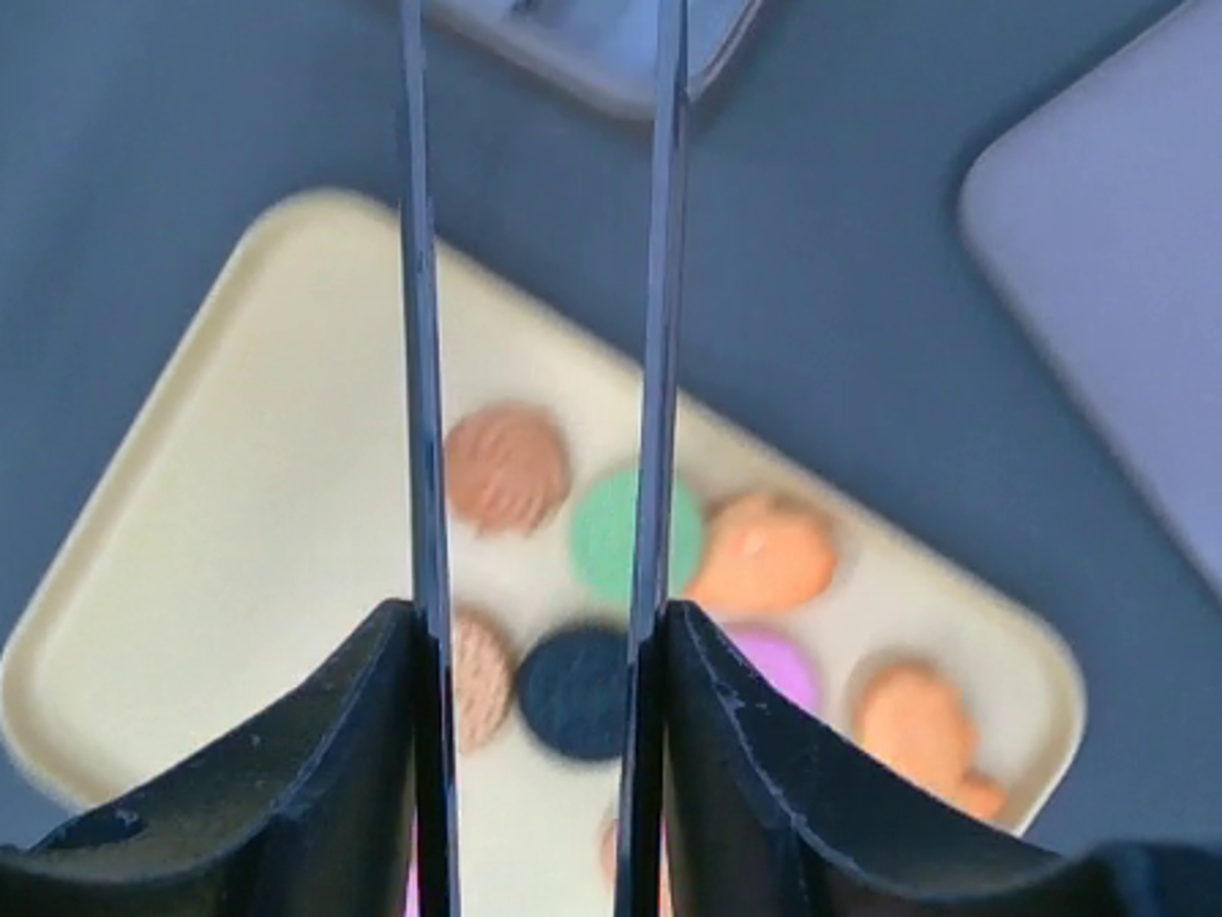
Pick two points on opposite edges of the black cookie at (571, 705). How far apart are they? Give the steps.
True size: about 4.2 cm
Edge pixels: (571, 626), (571, 760)
Size in pixels = 760 - 626 = 134 px
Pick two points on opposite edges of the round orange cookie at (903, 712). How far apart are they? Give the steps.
True size: about 4.0 cm
Edge pixels: (864, 686), (973, 759)
Size in pixels = sqrt((973 - 864)^2 + (759 - 686)^2) = 131 px
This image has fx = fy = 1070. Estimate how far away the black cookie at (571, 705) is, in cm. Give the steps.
Distance from the camera = focal length * true size / size in pixels = 1070 * 4.2 / 134 = 33.5 cm
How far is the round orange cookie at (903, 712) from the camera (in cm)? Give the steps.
Distance from the camera = focal length * true size / size in pixels = 1070 * 4.0 / 131 = 32.7 cm
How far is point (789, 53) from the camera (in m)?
0.34
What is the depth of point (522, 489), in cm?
33.5
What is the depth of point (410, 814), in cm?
12.3
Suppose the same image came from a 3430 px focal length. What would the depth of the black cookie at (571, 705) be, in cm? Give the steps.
Distance from the camera = focal length * true size / size in pixels = 3430 * 4.2 / 134 = 107.5 cm
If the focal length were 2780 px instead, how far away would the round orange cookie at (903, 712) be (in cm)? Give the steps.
Distance from the camera = focal length * true size / size in pixels = 2780 * 4.0 / 131 = 84.9 cm
